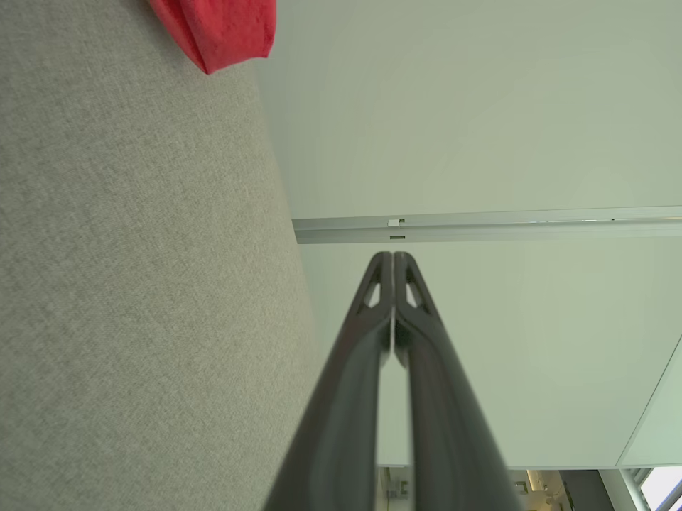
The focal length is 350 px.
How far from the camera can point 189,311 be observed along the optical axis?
230 mm

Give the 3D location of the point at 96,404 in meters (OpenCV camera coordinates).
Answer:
(-0.113, 0.069, 0.170)

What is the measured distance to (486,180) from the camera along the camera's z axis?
0.66 m

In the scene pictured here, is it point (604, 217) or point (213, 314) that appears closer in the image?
point (213, 314)

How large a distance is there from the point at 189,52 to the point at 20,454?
207 mm

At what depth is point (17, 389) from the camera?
0.14m

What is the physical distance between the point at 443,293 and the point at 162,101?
0.74 m

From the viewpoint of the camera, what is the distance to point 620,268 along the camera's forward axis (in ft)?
2.31

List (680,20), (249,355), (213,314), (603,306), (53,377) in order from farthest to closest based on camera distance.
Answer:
(603,306)
(680,20)
(249,355)
(213,314)
(53,377)

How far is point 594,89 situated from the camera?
52.7 cm

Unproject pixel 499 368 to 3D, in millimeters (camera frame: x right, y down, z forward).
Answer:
(439, 316, 928)

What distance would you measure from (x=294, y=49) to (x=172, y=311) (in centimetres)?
54.4

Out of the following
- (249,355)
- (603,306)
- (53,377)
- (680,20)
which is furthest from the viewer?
(603,306)

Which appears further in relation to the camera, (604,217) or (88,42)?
(604,217)

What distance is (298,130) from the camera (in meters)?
0.67

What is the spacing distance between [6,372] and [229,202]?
0.17 meters

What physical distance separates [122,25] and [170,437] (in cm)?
22.8

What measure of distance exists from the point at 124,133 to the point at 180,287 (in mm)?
93

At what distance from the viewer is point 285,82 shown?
24.65 inches

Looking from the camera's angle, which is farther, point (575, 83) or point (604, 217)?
point (604, 217)

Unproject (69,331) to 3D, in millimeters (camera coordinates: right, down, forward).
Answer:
(-116, 32, 156)

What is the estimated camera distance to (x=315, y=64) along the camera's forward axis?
1.973 feet

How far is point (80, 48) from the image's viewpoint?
0.16 meters
